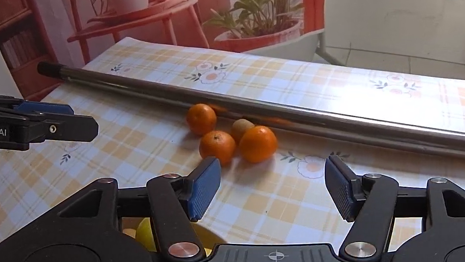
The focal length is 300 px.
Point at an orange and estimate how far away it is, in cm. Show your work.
Location: (258, 143)
Edges: (241, 153), (274, 134)
Size in pixels = √((274 − 241)² + (153 − 134)²) = 38 px
Actual size ≈ 3.8 cm
Depth = focal length × actual size ÷ size in pixels = 300 × 3.8 ÷ 38 = 30.0 cm
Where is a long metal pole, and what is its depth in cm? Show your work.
Location: (330, 125)
Edges: (320, 136), (324, 111)
Size in pixels = √((324 − 320)² + (136 − 111)²) = 25 px
Actual size ≈ 2.6 cm
Depth = focal length × actual size ÷ size in pixels = 300 × 2.6 ÷ 25 = 31.2 cm
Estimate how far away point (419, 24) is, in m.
1.232
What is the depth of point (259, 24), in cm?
108.1
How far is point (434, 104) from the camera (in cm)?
34.4
